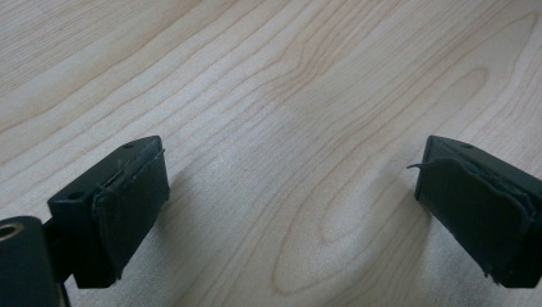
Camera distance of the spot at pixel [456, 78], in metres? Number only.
0.12
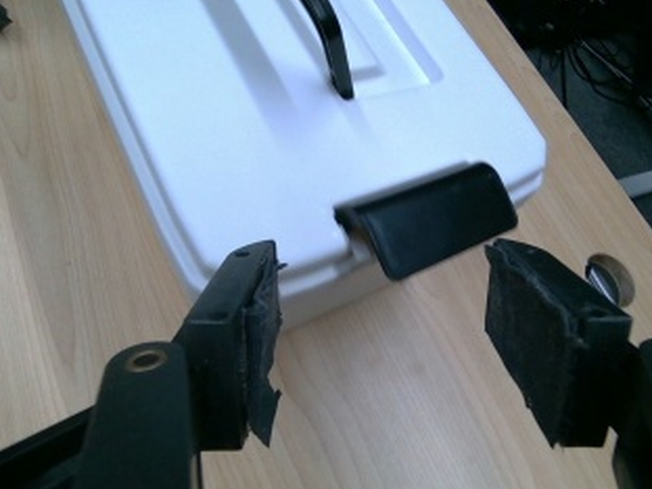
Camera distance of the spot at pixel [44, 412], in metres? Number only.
0.25
